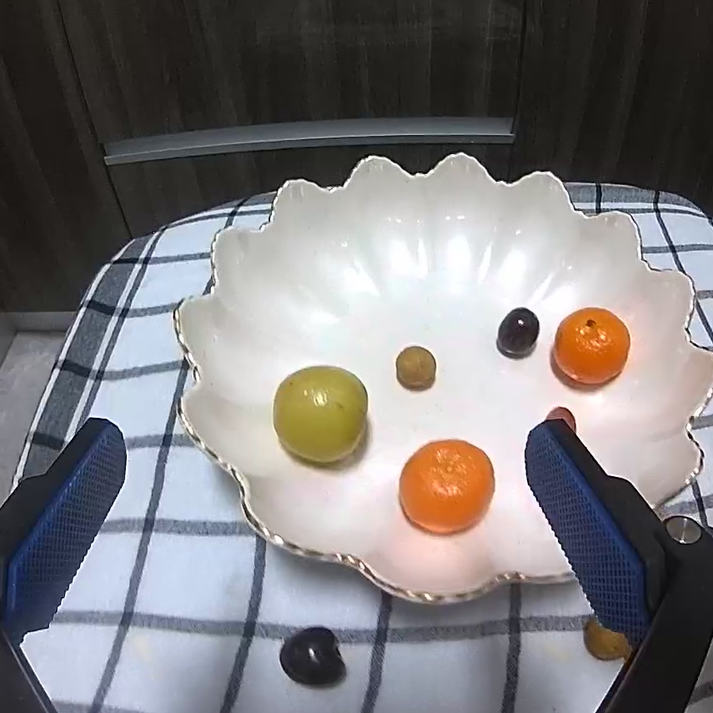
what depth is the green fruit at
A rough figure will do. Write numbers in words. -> Twenty-three centimetres
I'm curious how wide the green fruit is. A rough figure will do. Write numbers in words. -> Four centimetres
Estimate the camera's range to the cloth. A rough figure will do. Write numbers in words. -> Eighteen centimetres
